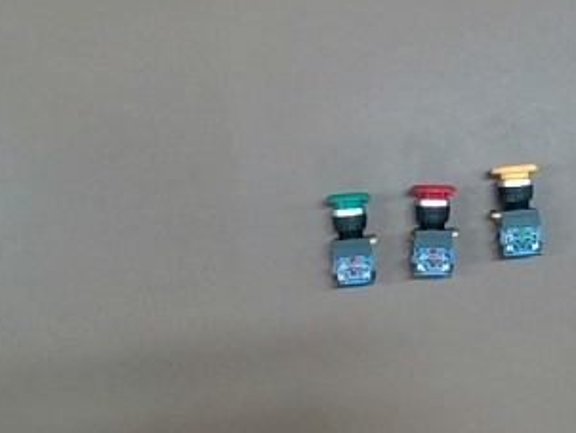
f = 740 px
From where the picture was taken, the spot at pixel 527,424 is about 62.7 centimetres away.
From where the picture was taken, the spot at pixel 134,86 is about 67.3 centimetres away.
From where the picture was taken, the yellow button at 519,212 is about 60.5 centimetres away.
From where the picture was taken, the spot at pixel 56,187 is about 68.3 centimetres away.
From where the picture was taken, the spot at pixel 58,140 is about 68.2 centimetres away.
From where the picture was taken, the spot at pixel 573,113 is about 62.1 centimetres away.
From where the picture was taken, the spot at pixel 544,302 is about 62.5 centimetres away.
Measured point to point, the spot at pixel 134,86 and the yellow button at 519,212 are 35.4 centimetres apart.
